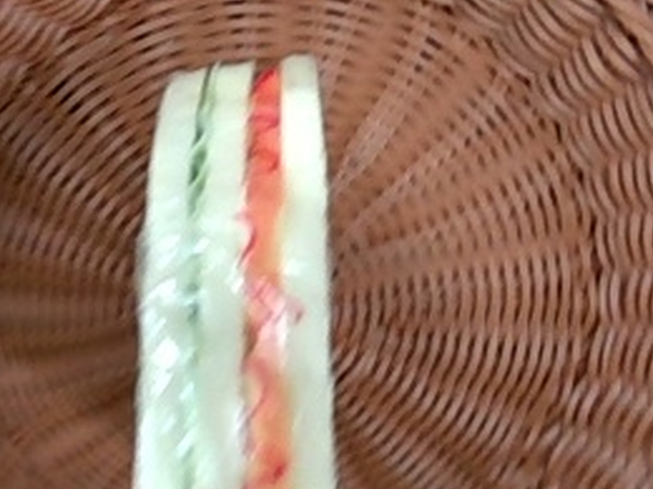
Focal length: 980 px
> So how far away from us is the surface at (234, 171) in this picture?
27.7 centimeters
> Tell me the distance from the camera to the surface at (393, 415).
35.2 centimeters
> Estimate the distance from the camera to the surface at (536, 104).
33.0 centimeters
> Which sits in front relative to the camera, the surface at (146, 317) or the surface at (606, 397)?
the surface at (146, 317)
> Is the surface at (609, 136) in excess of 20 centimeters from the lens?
yes
